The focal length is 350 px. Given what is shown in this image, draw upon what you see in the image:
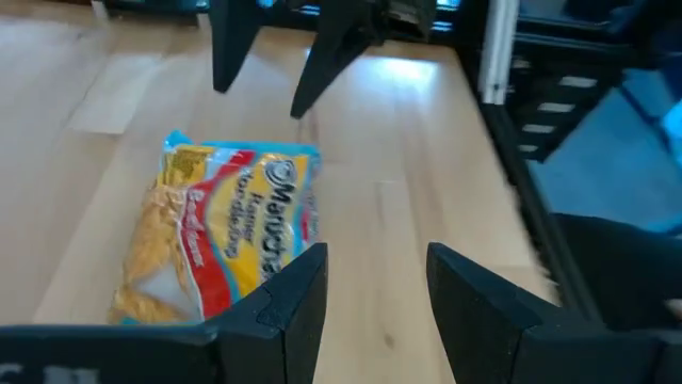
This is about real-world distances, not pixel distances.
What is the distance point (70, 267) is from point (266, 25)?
32.5cm

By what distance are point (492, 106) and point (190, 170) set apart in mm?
315

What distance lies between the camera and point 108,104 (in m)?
0.30

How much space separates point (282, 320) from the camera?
6.1cm

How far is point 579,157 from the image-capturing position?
1680 mm

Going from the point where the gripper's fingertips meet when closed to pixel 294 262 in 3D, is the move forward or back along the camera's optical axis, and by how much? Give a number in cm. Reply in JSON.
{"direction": "back", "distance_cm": 2.0}

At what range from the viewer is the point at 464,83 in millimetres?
398

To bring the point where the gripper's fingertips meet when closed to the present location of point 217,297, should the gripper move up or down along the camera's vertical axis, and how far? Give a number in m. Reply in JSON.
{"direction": "down", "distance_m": 0.034}

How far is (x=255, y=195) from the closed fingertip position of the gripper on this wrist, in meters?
0.12

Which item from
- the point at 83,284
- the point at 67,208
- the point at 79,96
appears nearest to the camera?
the point at 83,284

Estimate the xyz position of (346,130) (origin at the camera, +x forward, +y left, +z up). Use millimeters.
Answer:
(322, -3, 61)

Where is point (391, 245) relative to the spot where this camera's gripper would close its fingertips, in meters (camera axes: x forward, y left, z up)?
(0.146, -0.025, -0.018)

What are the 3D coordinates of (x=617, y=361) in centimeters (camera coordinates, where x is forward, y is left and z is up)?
(4.0, -3.2, -1.9)

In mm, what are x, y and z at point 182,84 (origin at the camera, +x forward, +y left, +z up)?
(327, 154, 106)

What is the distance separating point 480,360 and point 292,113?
19.1 centimetres

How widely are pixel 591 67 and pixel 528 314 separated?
53.6cm

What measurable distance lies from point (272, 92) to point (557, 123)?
44.8 centimetres

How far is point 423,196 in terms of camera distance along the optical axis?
0.29 meters

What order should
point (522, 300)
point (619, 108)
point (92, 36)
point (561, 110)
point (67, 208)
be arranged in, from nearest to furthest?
point (522, 300), point (67, 208), point (92, 36), point (561, 110), point (619, 108)

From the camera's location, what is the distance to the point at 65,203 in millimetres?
238

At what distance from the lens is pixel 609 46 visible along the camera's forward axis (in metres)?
0.46

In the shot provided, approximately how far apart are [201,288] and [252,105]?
0.20 m

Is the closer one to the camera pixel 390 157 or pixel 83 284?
pixel 83 284

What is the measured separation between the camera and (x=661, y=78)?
2032mm

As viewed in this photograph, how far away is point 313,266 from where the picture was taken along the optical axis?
87 millimetres

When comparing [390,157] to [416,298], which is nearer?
[416,298]

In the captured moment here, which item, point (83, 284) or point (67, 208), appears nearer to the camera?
point (83, 284)
